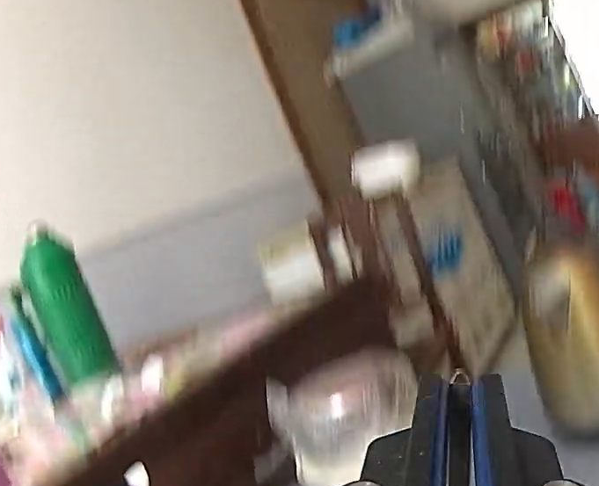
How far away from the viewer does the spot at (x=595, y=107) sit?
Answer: Its depth is about 394.5cm.
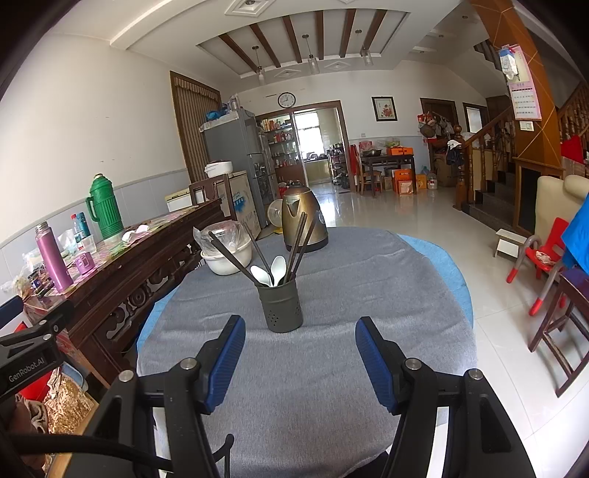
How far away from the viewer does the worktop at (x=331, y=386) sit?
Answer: Its depth is about 29.9cm.
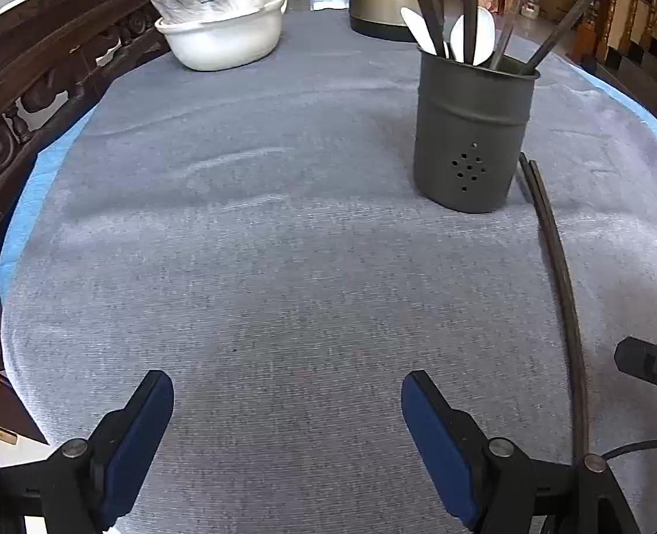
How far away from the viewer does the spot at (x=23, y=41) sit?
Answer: Its depth is about 26.3cm.
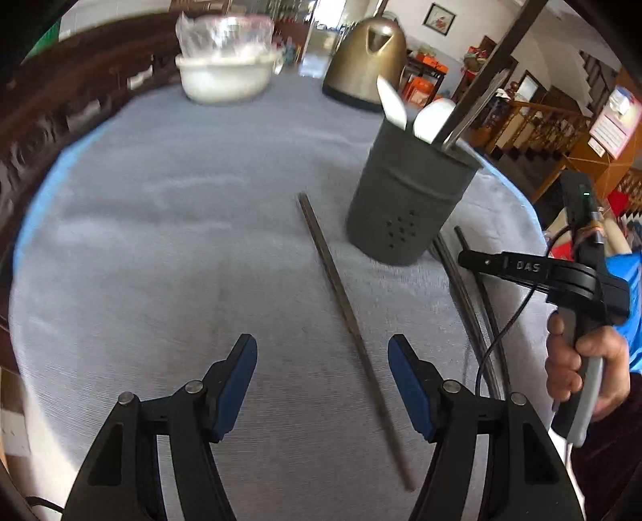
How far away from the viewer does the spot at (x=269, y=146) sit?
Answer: Its depth is about 24.2cm.
